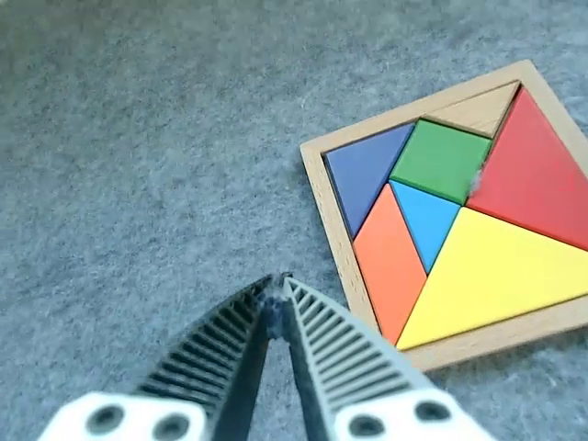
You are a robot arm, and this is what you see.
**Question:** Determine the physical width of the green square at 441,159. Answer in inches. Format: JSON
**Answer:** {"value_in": 1.3}

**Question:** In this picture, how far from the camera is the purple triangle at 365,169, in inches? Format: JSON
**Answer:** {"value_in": 8.0}

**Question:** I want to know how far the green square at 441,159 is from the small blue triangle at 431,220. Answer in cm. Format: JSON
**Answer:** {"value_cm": 3.1}

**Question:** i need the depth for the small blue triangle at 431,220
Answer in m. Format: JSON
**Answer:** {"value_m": 0.185}

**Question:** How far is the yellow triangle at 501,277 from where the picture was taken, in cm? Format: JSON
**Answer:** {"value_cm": 17.0}

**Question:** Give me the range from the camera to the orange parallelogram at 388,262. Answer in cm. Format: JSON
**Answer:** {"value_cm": 18.3}

